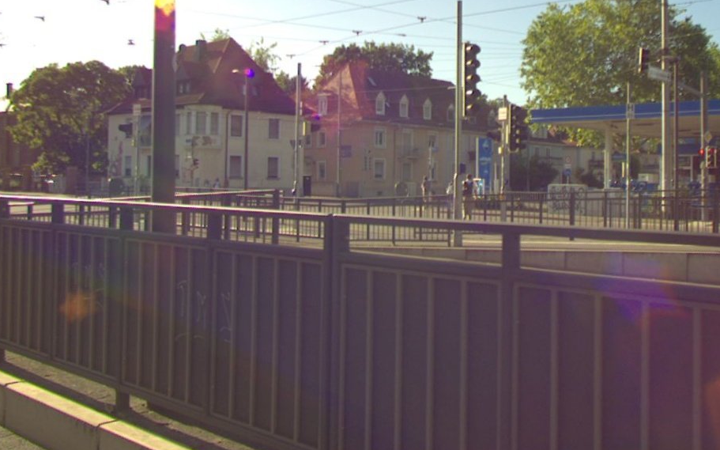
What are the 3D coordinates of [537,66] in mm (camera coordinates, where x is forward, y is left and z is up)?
(54340, -12537, 10765)

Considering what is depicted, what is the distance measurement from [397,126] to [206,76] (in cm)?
2143

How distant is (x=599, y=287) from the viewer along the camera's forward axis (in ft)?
35.2

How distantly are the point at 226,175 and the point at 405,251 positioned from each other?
169ft

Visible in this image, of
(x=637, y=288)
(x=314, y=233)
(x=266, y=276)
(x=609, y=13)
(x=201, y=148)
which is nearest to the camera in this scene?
(x=637, y=288)

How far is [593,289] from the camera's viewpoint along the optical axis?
421 inches

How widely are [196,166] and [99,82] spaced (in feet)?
64.4

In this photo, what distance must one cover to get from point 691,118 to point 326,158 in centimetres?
4632

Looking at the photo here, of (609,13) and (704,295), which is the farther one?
(609,13)

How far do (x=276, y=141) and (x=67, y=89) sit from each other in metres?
22.0

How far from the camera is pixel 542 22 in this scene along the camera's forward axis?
54907 millimetres

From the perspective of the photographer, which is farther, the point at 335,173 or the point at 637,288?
the point at 335,173

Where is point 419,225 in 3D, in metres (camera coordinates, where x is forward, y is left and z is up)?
(15.17, -1.15, 0.00)

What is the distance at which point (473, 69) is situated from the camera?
14.3 m

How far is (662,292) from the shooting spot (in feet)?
34.2

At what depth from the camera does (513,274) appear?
12486 millimetres

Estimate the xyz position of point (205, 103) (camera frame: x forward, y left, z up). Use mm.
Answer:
(62570, 12277, 9400)

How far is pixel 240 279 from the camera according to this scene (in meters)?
11.4

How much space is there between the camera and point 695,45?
5304 centimetres

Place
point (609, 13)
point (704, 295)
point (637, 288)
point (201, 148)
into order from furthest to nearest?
point (201, 148)
point (609, 13)
point (637, 288)
point (704, 295)

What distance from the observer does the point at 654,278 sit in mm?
11773

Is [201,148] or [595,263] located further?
[201,148]

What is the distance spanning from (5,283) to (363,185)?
2656 inches
